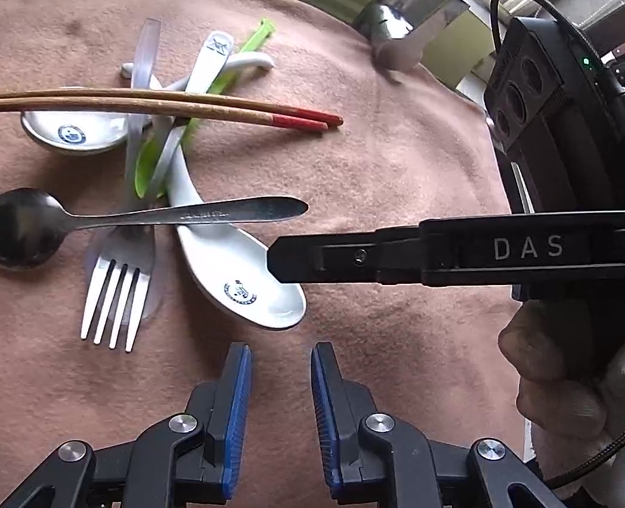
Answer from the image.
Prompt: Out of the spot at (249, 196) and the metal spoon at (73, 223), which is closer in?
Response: The metal spoon at (73, 223) is closer.

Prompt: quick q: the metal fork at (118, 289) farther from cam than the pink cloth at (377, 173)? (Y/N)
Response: N.

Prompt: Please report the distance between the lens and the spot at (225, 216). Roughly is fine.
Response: About 16 centimeters.

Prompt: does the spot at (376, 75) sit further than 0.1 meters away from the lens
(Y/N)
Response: Y.

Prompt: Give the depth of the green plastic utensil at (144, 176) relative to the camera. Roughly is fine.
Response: 15 centimeters or so.

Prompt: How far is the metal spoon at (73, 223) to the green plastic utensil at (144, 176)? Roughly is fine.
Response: I get 4 centimeters.

